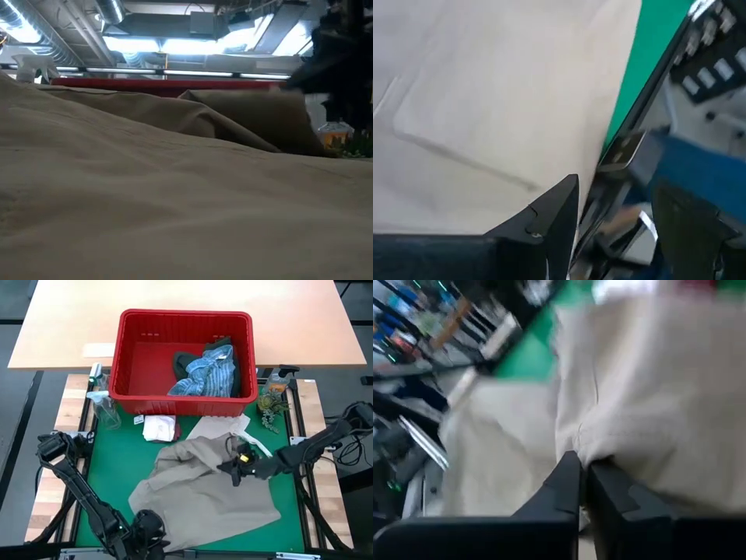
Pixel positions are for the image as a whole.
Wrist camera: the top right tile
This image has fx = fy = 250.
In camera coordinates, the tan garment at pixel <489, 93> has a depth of 0.214 m.
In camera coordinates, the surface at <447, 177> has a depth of 0.188 m.
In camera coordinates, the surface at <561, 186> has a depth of 0.091 m.
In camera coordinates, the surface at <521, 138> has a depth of 0.215 m.
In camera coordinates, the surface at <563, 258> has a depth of 0.077 m.
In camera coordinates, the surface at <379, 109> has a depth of 0.181 m.
